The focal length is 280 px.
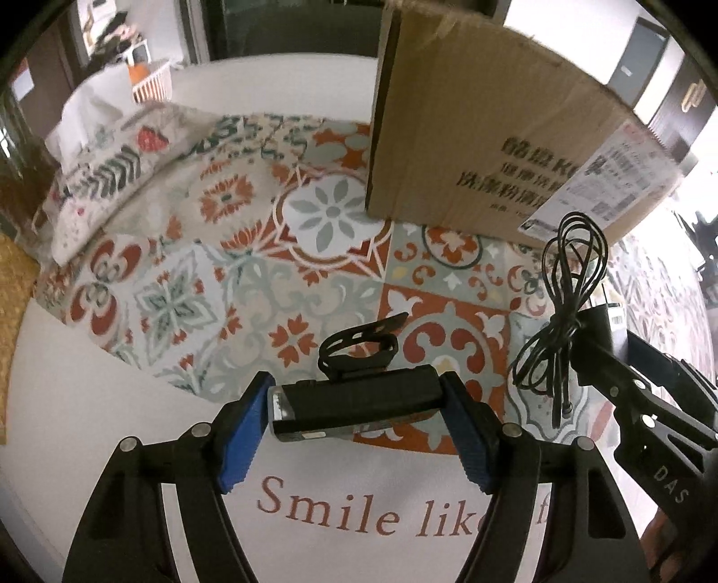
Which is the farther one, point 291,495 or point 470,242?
point 470,242

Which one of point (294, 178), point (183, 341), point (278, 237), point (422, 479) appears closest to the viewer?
point (422, 479)

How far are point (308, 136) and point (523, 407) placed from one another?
304mm

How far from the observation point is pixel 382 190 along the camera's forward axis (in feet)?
0.557

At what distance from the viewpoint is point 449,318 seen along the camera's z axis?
173mm

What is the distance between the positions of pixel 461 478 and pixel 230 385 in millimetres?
150

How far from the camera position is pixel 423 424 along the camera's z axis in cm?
14.7

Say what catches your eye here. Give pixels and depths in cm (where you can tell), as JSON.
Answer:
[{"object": "rubber strap mount", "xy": [359, 345]}, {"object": "cardboard box", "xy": [494, 125], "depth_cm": 10.7}, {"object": "woven mat", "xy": [13, 292]}, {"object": "patterned fabric pouch", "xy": [103, 180]}, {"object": "black bike light", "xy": [359, 399], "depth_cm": 10.6}, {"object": "patterned tablecloth", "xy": [225, 277], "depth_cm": 17.3}]

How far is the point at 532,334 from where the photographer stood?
6.82 inches

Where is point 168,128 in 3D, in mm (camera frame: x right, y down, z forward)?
(-188, -177, 186)

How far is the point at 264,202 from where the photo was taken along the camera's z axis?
0.200 metres

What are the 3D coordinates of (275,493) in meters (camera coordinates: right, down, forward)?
(-0.046, 0.106, 0.125)

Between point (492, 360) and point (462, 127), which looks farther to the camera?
point (492, 360)

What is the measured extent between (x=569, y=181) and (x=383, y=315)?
6.11 inches

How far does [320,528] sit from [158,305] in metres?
0.181

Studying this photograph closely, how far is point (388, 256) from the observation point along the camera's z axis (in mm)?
188

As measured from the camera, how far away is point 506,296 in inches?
7.22

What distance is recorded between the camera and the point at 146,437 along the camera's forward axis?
0.414ft
